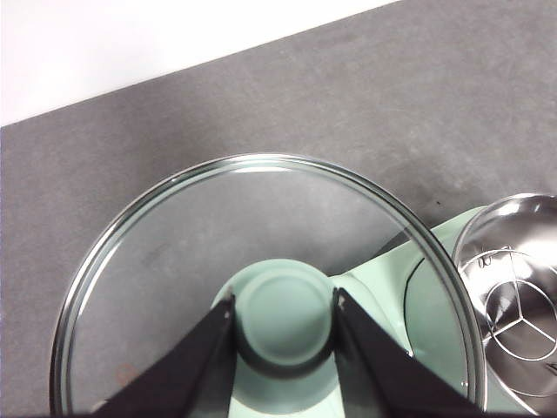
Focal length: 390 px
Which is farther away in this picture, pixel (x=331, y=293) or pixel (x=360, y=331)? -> Pixel (x=331, y=293) is farther.
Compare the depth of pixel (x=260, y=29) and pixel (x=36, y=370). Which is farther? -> Pixel (x=260, y=29) is further away.
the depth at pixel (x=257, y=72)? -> It's roughly 49.4 cm from the lens.
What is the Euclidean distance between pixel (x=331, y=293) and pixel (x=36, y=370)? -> Straight line: 33.4 cm.
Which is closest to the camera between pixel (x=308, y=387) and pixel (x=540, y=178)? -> It looks like pixel (x=308, y=387) is nearer.
